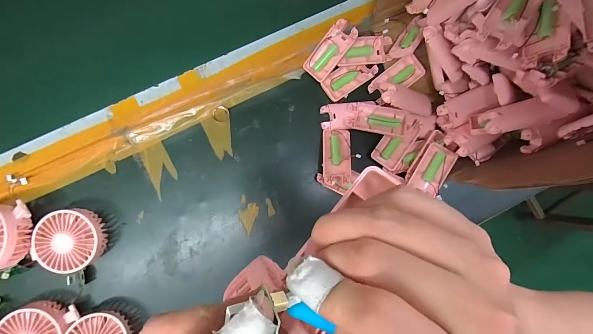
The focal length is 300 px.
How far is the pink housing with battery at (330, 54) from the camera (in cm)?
47.9
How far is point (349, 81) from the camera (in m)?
0.495
